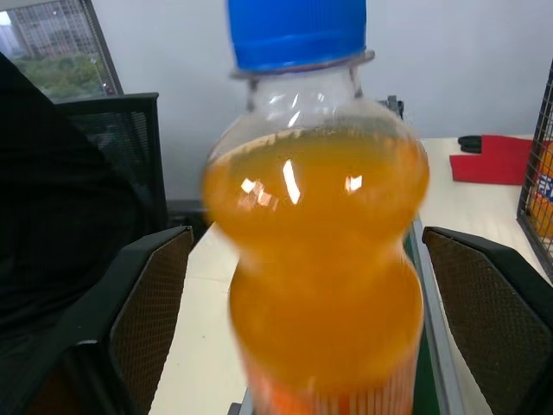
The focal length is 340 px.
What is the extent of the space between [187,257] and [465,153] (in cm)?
53.4

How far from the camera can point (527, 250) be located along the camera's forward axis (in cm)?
32.1

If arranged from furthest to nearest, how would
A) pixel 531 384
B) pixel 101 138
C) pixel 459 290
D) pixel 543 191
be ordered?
pixel 101 138
pixel 543 191
pixel 459 290
pixel 531 384

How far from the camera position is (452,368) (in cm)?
15.3

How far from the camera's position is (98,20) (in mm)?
865

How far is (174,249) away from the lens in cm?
8.6

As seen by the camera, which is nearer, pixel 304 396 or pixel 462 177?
pixel 304 396

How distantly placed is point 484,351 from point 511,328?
11mm

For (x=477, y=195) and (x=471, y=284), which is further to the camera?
(x=477, y=195)

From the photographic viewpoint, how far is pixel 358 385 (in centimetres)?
9.2

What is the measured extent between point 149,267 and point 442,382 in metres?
0.141

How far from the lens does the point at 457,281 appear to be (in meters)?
0.084

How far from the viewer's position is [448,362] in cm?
15.6

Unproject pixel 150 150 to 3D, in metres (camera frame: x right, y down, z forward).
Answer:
(-0.278, -0.129, 0.759)

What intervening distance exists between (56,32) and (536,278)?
1.218 m

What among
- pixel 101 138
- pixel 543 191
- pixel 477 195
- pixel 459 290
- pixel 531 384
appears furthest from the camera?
pixel 101 138

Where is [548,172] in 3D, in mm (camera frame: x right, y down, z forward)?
(252, -34, 312)

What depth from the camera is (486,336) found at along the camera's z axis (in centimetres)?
7.2

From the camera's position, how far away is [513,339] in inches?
2.51

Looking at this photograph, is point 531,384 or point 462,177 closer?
point 531,384

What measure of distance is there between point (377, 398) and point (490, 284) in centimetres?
4.6

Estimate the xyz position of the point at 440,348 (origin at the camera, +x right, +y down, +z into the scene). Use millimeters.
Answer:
(79, 67, 162)

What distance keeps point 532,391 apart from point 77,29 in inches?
46.08
